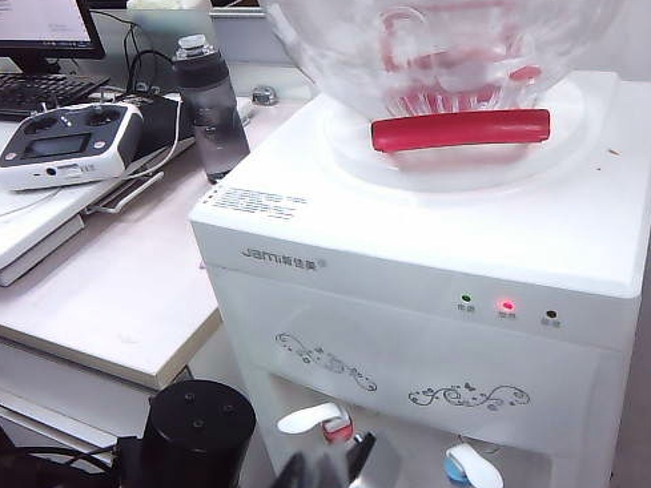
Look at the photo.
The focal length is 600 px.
Would you say the white controller located at (68, 145) or the spot at pixel (188, 290) is farther from the camera? Answer: the white controller located at (68, 145)
Find the distance between the spot at pixel (499, 321) and the camera. I need it in centimetres. Round it. Answer: 35 centimeters
Compute the depth of the spot at pixel (474, 242) in camera coordinates. I need it in centimetres. Round it. Answer: 36 centimeters
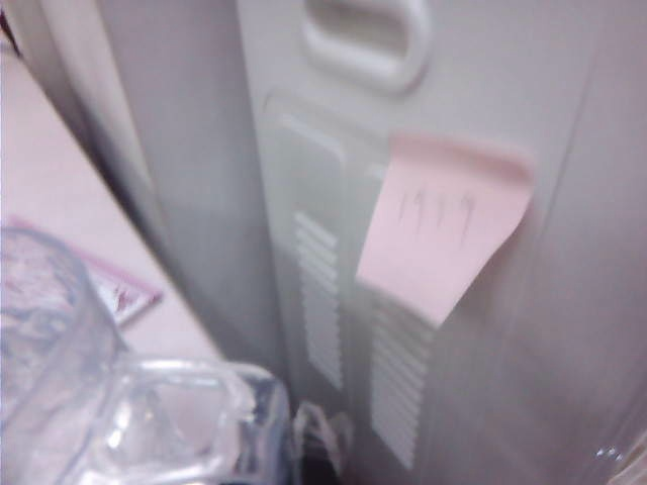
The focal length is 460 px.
Would you say the spot at pixel (257, 222) or the spot at pixel (605, 413) is farther from the camera? Answer: the spot at pixel (257, 222)
Find the distance between the pink note located at (445, 227) and the camera. I need it in centimetres. Round it. Answer: 18 centimeters
Compute the depth of the spot at pixel (303, 113) in camera coordinates. I need it in centimetres. Round it. Answer: 26 centimeters
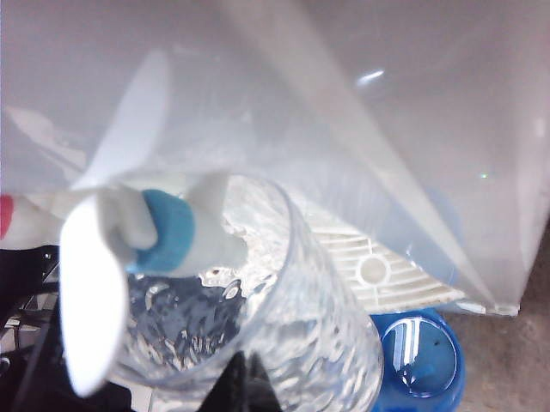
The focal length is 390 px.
Would you say the spot at pixel (209, 253) or the vertical switch located at (90, 300) is farther from the camera? Answer: the spot at pixel (209, 253)
Find the distance between the spot at pixel (143, 249) and the camera. I need it in centimetres. Round it. Answer: 10 centimeters
Compute the depth of the spot at pixel (114, 328) in camera coordinates. I need it in centimetres. Round it. Answer: 7 centimeters
